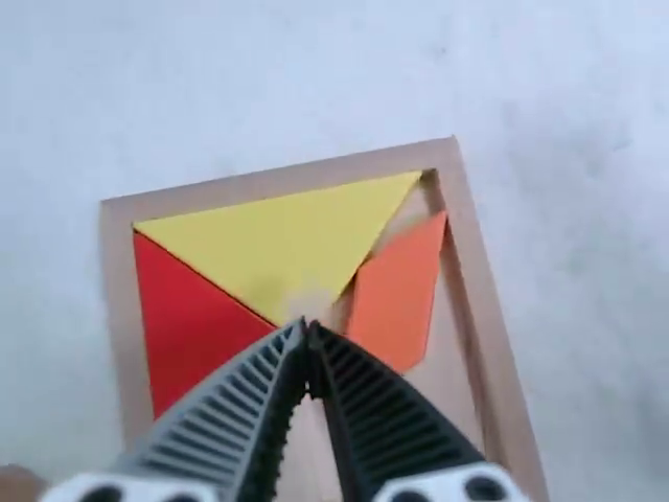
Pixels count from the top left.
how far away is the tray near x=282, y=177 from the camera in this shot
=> approx. 0.161 metres
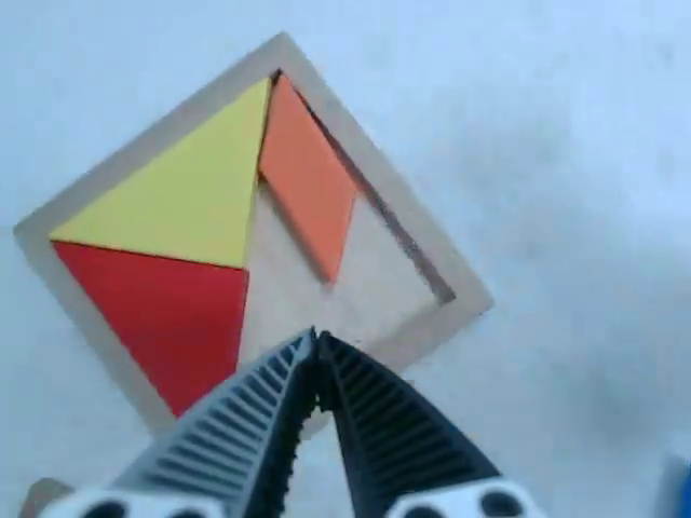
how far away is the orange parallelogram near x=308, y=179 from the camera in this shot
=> approx. 0.175 metres
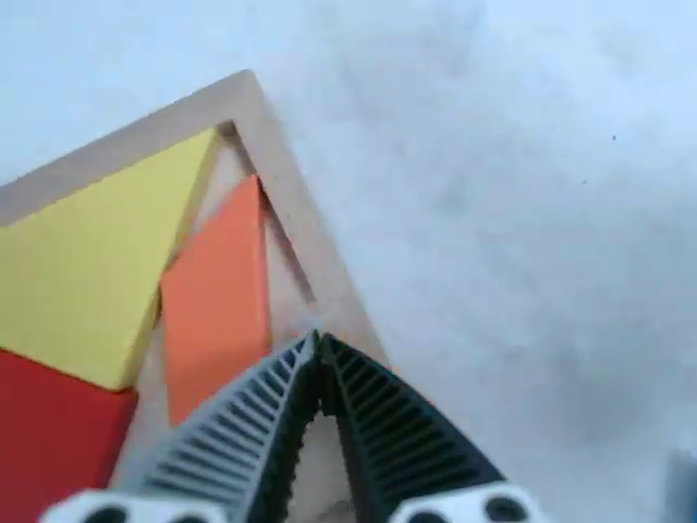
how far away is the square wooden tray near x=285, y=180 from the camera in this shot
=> approx. 0.127 metres
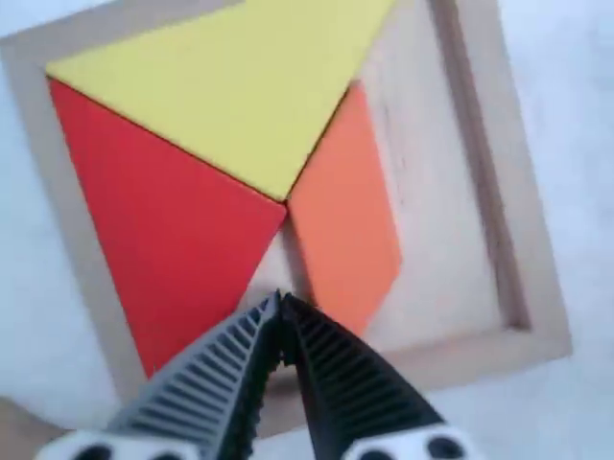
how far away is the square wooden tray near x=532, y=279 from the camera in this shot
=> approx. 0.116 metres
